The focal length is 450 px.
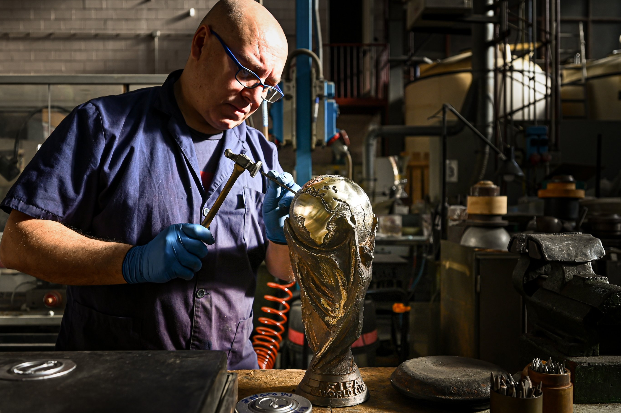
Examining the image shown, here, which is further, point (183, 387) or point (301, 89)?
point (301, 89)

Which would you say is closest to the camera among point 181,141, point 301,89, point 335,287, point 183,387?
point 183,387

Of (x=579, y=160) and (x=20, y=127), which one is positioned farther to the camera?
(x=579, y=160)

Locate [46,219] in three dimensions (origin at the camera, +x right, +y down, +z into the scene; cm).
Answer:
(-64, 3, 109)

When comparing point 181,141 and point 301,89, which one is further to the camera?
point 301,89

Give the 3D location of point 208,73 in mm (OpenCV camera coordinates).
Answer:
(-272, -353, 1208)

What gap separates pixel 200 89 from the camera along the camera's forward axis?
48.4 inches

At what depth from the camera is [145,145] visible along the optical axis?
3.92 ft

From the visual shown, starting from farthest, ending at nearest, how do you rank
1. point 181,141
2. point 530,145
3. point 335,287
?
point 530,145
point 181,141
point 335,287

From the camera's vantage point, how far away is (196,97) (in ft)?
4.08

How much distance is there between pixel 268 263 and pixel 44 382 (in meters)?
0.87

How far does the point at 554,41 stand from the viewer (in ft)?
18.6

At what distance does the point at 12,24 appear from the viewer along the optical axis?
21.5 ft

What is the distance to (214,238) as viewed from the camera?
1209 millimetres

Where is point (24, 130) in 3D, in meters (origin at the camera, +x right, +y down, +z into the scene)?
(-1.85, -0.49, 2.93)

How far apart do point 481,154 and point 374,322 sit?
349cm

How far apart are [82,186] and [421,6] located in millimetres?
4404

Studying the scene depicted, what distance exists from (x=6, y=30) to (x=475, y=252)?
7399 mm

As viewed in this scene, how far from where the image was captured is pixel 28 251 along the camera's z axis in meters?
1.07

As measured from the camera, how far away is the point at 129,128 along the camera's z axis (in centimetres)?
120

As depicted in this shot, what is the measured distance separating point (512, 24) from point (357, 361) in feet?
16.2

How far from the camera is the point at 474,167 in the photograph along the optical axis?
5675mm

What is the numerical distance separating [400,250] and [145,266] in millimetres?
3152
